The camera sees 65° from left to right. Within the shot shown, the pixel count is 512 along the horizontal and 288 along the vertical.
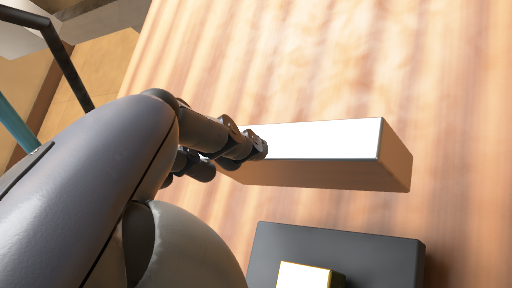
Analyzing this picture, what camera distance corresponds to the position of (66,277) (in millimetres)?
74

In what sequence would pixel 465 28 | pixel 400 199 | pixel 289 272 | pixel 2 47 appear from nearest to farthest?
1. pixel 289 272
2. pixel 400 199
3. pixel 465 28
4. pixel 2 47

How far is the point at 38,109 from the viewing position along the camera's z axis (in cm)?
260.6

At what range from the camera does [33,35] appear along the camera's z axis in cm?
84.3

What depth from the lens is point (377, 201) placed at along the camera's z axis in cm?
30.4

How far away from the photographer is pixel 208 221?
1.291 feet

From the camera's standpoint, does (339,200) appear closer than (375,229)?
No

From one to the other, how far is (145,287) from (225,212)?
294 mm

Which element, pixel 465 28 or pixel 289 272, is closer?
pixel 289 272

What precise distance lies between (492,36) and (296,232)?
8.26 inches

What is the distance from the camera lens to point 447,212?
0.273 metres

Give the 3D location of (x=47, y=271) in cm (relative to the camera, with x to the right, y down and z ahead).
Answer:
(-3.8, 2.3, 7.3)

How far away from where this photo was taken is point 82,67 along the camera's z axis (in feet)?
8.559

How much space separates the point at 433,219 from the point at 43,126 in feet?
9.080

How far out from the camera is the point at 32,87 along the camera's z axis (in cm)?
259.7

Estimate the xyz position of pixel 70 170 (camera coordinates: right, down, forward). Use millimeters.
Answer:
(-43, 6, 92)

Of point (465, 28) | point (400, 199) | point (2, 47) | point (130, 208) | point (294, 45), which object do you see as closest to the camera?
point (130, 208)

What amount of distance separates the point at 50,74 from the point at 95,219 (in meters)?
2.950

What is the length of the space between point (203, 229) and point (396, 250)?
0.640ft

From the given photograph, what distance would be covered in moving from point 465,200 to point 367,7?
20.6cm

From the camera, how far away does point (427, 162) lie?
294mm

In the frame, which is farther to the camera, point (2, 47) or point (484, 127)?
point (2, 47)

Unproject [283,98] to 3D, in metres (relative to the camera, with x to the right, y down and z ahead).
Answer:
(0.027, -0.045, 0.400)
